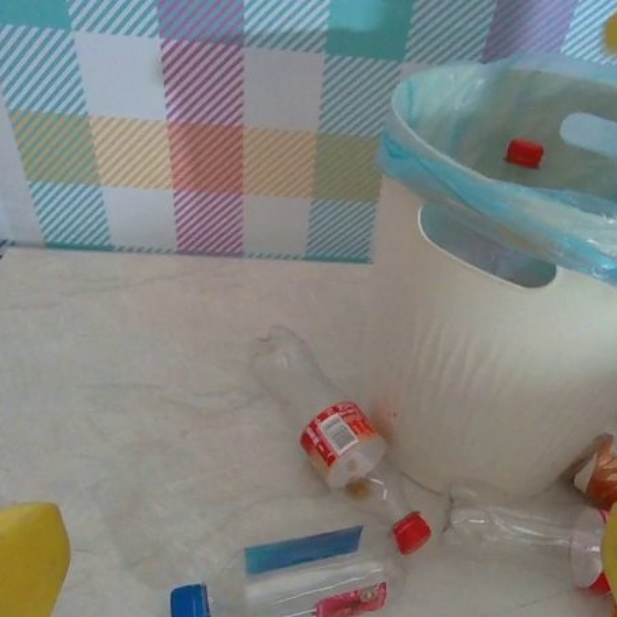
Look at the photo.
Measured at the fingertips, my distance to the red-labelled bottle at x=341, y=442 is 13.9 inches.
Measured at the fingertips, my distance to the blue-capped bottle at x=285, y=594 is 12.1 inches.
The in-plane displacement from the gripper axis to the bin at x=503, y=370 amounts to 4.5 inches right and 4.2 inches down.
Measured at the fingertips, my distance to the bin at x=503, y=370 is 11.2 inches.
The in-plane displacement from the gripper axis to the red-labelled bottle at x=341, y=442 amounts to 0.4 inches right and 8.0 inches down.
